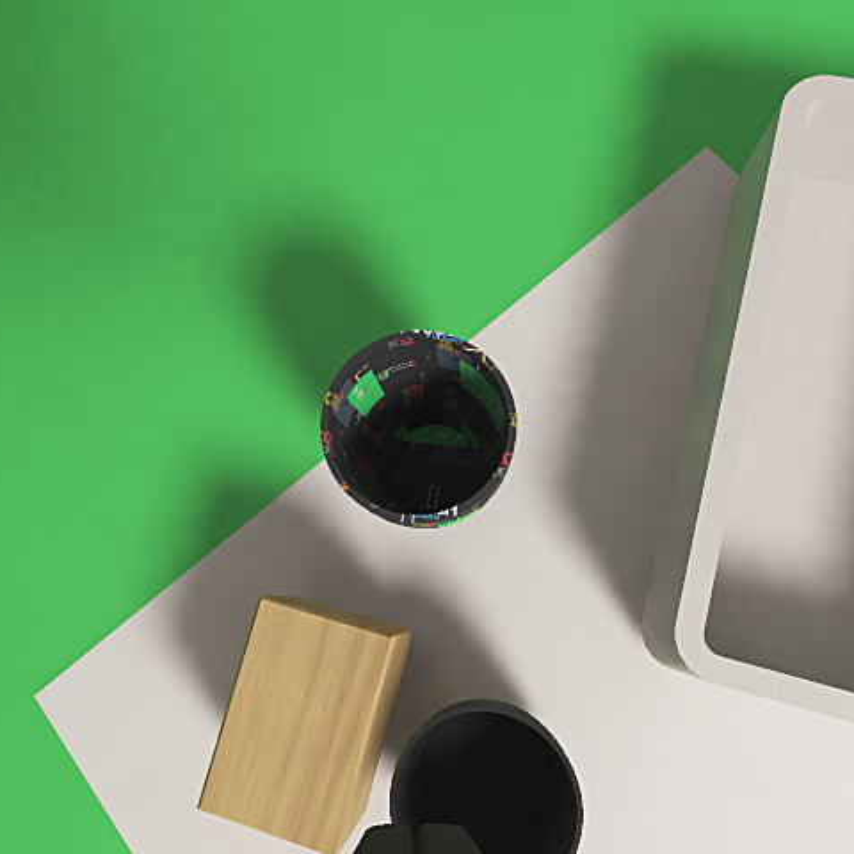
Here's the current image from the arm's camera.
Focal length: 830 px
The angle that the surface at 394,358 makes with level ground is 88°.
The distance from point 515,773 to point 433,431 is 13.3 centimetres.
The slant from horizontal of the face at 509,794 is 0°.
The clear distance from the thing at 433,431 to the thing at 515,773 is 5.8 centimetres.
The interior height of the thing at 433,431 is 8.0 centimetres.
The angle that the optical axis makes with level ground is 77°.
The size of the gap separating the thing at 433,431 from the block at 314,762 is 3.4 centimetres.
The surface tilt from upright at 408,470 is 90°.
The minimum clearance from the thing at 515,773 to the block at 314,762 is 1.0 centimetres.
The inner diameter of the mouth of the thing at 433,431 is 5.7 centimetres.
